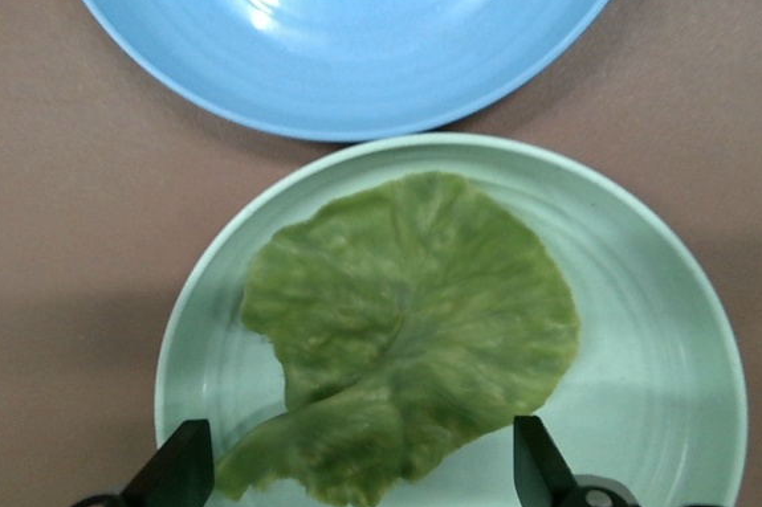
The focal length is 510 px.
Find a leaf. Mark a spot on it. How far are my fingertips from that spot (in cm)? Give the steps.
Where the fingertips would meet: pixel (364, 424), depth ~ 16.4 cm
Leaf: pixel (416, 315), depth ~ 18.2 cm
Forward = object depth - fingertip depth = 18.2 - 16.4 = 1.8 cm
Right of the fingertips ~ 1.7 cm
Down from the fingertips ~ -3.2 cm
Straight-line distance = sqrt(forward**2 + right**2 + down**2) = sqrt(1.8**2 + 1.7**2 + (-3.2)**2) = 4.0 cm
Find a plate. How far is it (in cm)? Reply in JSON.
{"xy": [334, 29], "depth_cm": 18.0}
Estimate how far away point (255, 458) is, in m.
0.181
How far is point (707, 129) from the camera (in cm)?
18.0
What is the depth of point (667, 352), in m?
0.177
